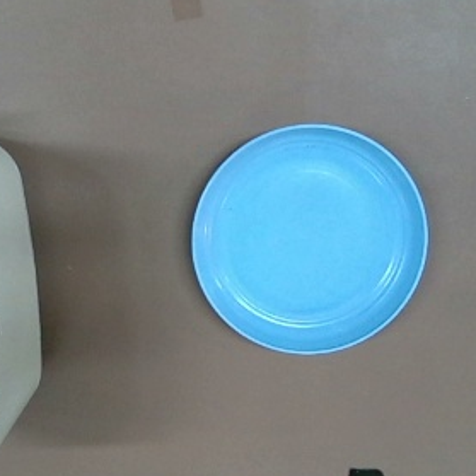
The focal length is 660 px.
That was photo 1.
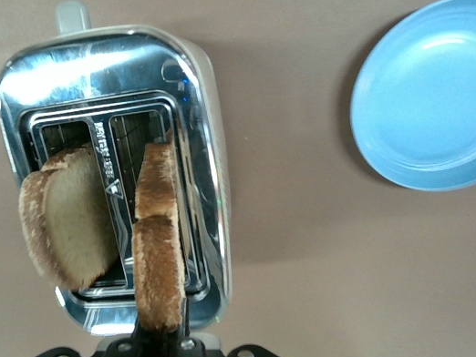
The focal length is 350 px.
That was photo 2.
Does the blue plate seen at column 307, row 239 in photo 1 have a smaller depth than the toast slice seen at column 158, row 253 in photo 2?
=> no
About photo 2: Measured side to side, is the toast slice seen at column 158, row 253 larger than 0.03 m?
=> no
